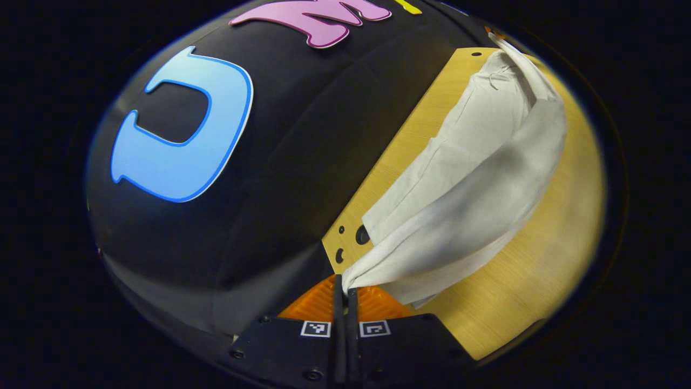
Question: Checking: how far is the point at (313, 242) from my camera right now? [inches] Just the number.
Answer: 22.3

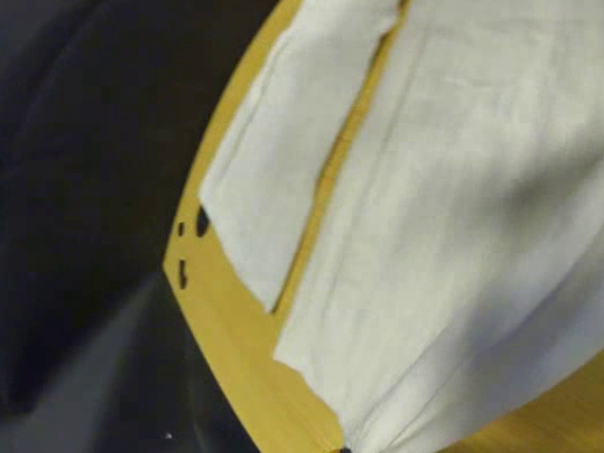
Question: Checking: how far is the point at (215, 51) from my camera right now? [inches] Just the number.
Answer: 21.4

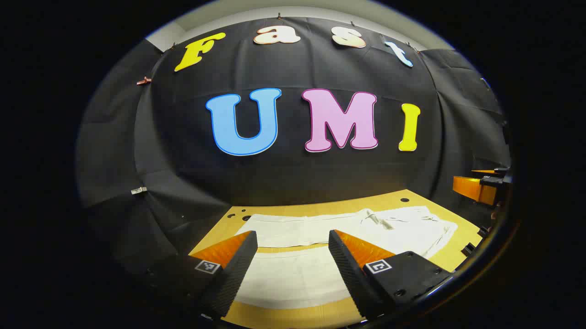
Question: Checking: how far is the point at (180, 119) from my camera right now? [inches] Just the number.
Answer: 22.2

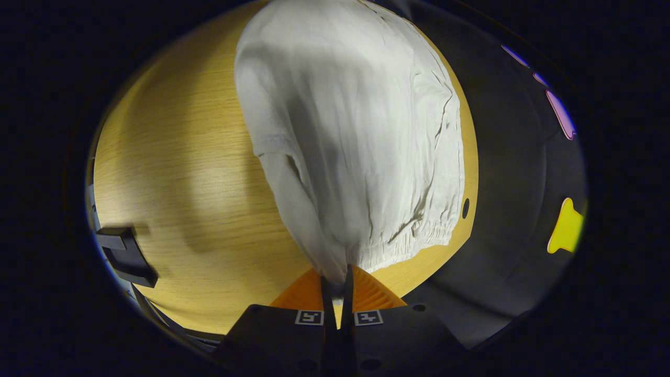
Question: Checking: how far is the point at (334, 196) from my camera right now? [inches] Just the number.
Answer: 5.4

